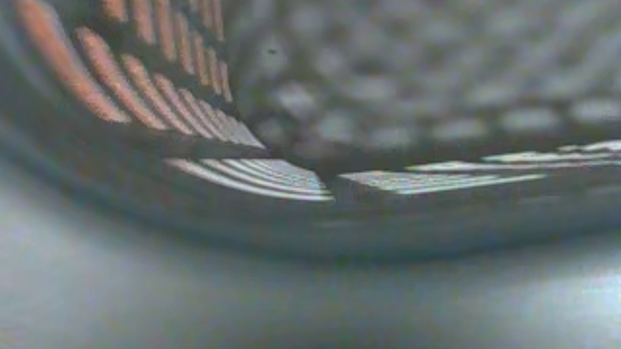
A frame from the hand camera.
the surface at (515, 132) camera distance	12.1 inches
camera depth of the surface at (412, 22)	12.2 inches
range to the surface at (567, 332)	2.3 inches
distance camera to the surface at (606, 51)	12.3 inches
